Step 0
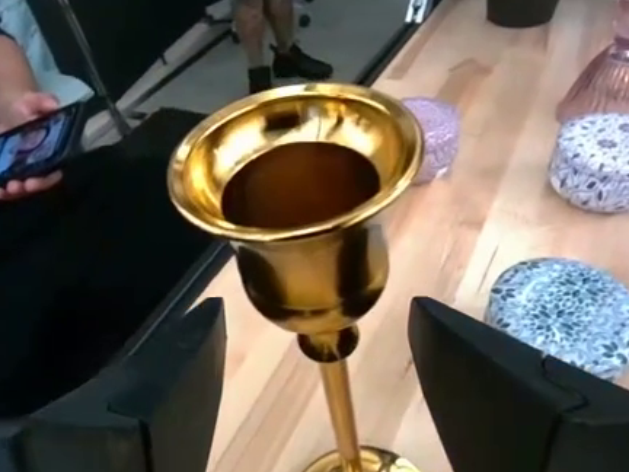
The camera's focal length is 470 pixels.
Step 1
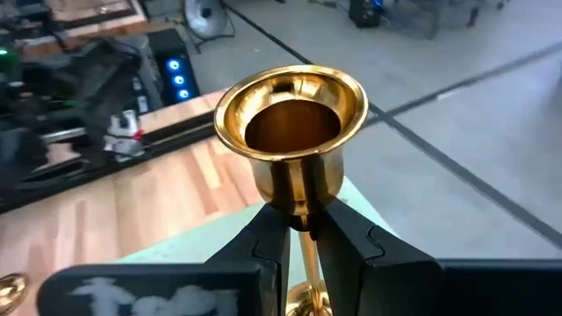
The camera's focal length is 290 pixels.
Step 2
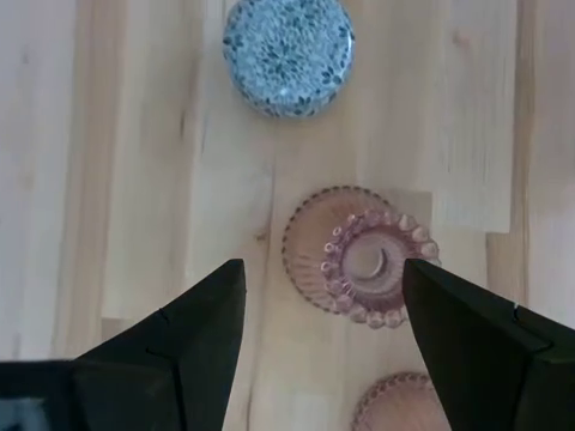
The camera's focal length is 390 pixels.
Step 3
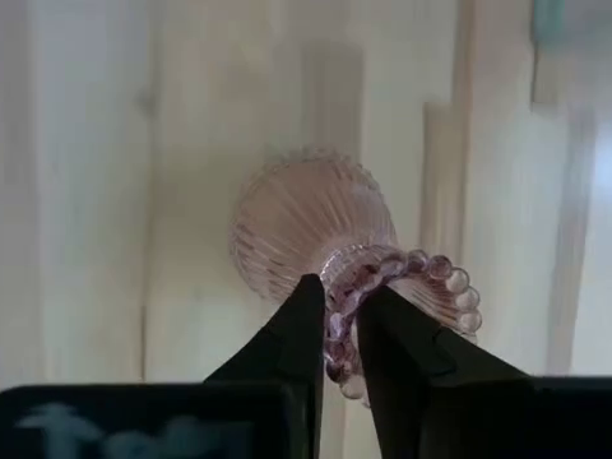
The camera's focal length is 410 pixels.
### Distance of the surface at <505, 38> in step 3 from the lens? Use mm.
201mm

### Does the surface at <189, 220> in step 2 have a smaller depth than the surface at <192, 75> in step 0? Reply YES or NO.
YES

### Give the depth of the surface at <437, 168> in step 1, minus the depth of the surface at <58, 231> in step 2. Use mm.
1510mm

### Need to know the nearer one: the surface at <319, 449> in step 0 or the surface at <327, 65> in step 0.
the surface at <319, 449> in step 0

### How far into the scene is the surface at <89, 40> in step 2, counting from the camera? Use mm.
223mm

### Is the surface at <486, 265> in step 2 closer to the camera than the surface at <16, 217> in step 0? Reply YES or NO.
YES

